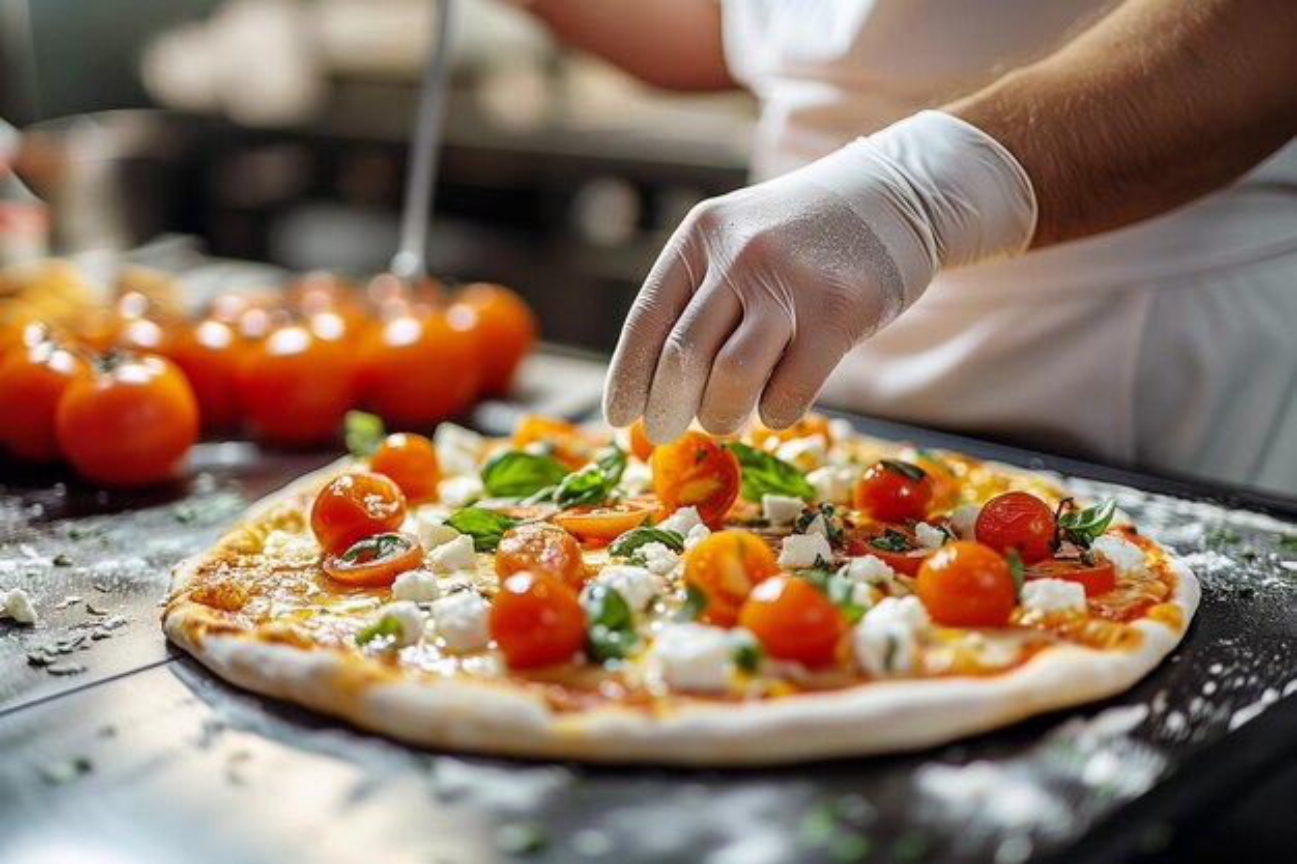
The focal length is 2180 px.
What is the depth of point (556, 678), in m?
0.631
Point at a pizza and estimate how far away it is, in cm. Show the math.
Location: (678, 597)
Endpoints: (173, 589), (1192, 597)
Size in the image = sqrt((1192 - 173)**2 + (597 - 589)**2) = 1019 px
Real size ~ 30.9 cm
Distance = focal length * real size / size in the image = 2180 * 30.9 / 1019 = 66.1 cm
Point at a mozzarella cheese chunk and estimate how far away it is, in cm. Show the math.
Location: (693, 657)
Endpoints: (649, 649), (732, 666)
Size in the image = sqrt((732 - 649)**2 + (666 - 649)**2) = 85 px
Real size ~ 2.4 cm
Distance = focal length * real size / size in the image = 2180 * 2.4 / 85 = 61.6 cm
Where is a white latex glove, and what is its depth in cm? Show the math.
Location: (811, 274)
Endpoints: (603, 407), (1005, 150)
Size in the image = sqrt((1005 - 603)**2 + (407 - 150)**2) = 477 px
Real size ~ 15.6 cm
Distance = focal length * real size / size in the image = 2180 * 15.6 / 477 = 71.3 cm
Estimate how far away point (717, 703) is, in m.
0.611
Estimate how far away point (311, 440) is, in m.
0.922
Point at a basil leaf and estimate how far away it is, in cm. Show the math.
Location: (521, 473)
Endpoints: (483, 477), (566, 469)
Size in the image = sqrt((566 - 483)**2 + (477 - 469)**2) = 83 px
Real size ~ 3.0 cm
Distance = focal length * real size / size in the image = 2180 * 3.0 / 83 = 78.8 cm
